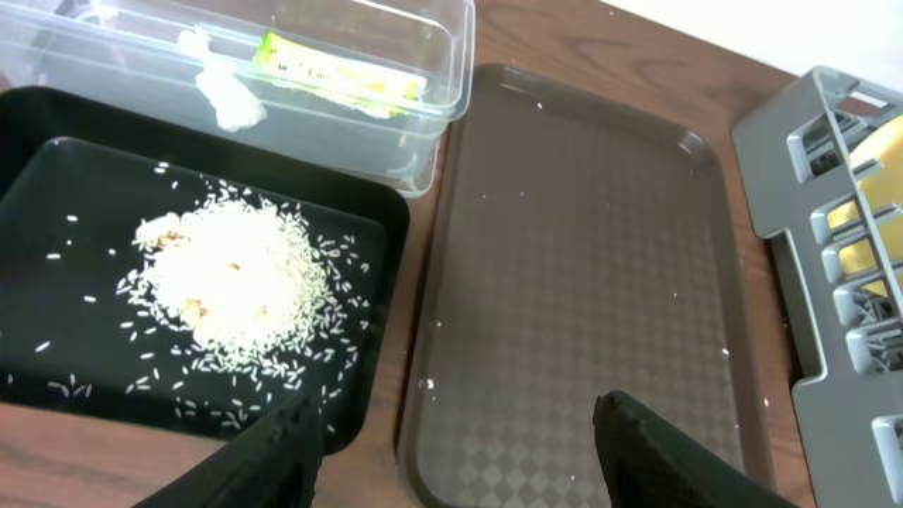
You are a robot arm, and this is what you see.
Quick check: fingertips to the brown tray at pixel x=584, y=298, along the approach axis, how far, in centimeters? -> Roughly 26.8 centimeters.
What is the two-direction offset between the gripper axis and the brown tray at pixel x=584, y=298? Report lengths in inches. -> Shift 4.4 inches right and 5.3 inches down.
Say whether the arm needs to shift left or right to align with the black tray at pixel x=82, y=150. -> Left!
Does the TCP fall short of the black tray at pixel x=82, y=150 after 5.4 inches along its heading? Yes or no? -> yes
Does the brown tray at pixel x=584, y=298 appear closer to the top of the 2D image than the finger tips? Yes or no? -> Yes.
